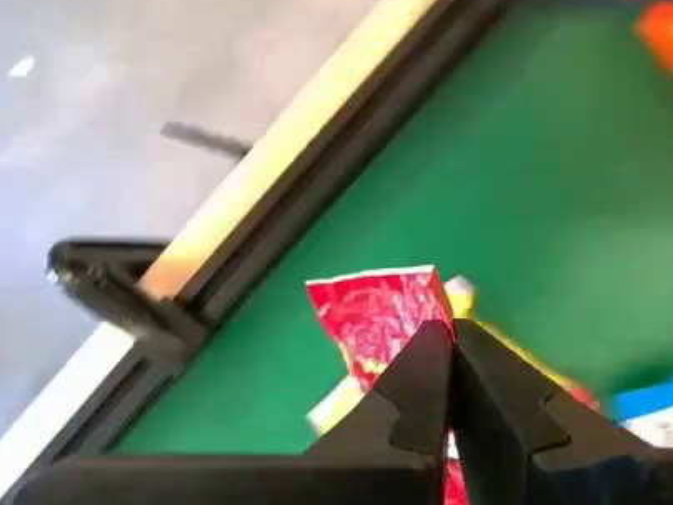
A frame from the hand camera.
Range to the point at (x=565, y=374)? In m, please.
0.206
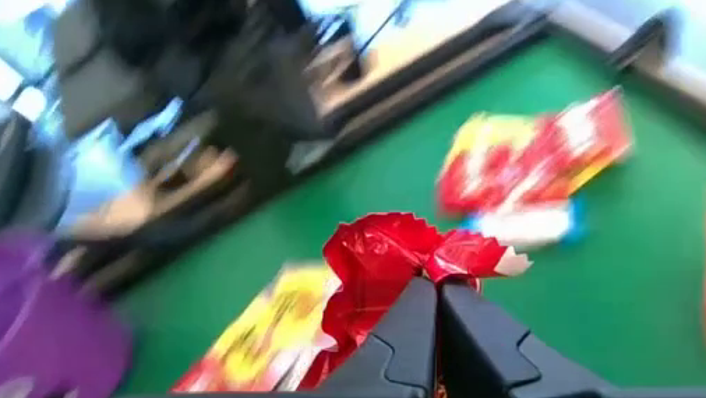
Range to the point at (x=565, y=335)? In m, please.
0.310
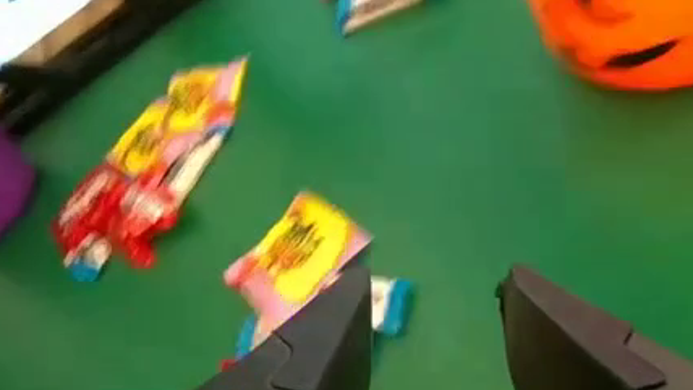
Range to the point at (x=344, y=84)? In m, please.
0.431
